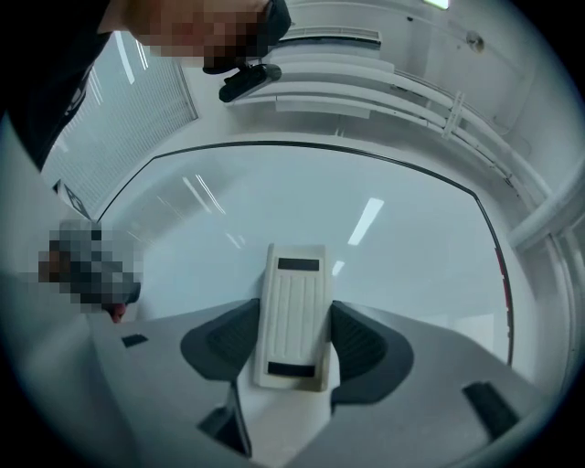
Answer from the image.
Could you estimate how far the eraser at (295,293) is from the camera?
1. 0.05 meters
2. 0.09 meters
Answer: 2
How much is the distance from the whiteboard at (385,211) to the eraser at (295,293)?
1. 0.16 meters
2. 0.11 meters
Answer: 1
Which one is closer up, the whiteboard at (385,211) or the point at (315,324)?
1. the whiteboard at (385,211)
2. the point at (315,324)
Answer: 2
What's the depth to the point at (204,236)?
1. 0.12 meters
2. 0.17 meters
3. 0.08 meters
4. 0.06 meters
Answer: 2
How far from the camera would you say the point at (418,261) is?
1. 0.08 meters
2. 0.13 meters
Answer: 2
